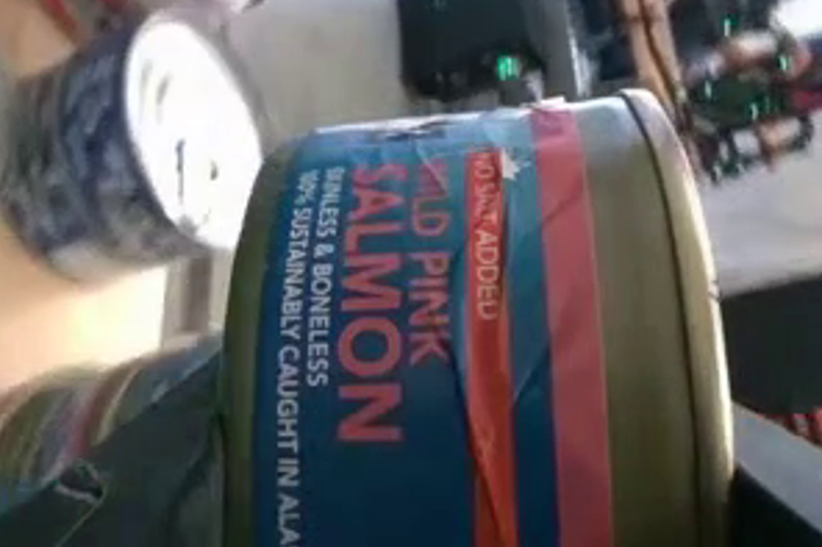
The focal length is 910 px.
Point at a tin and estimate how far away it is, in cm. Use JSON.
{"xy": [484, 445], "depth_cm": 7.7}
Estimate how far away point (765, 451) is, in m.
0.08
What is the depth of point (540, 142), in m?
0.09
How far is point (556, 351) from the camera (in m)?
0.08
